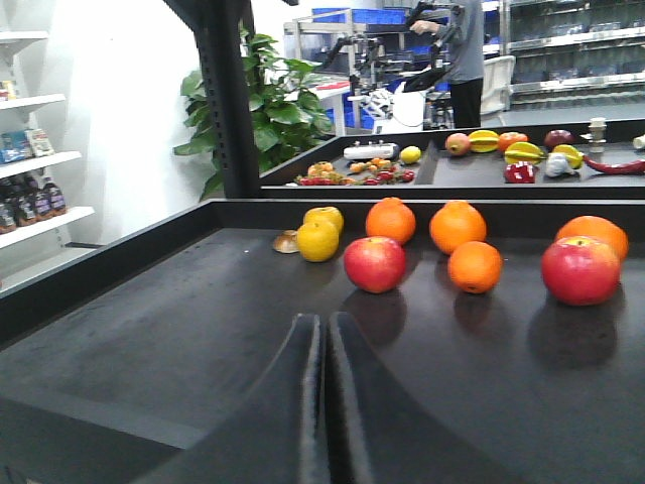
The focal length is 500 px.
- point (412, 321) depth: 70.0 centimetres
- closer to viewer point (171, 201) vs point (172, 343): point (172, 343)
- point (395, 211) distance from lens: 94.1 centimetres
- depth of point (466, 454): 6.9 centimetres
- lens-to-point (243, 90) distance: 118.5 centimetres
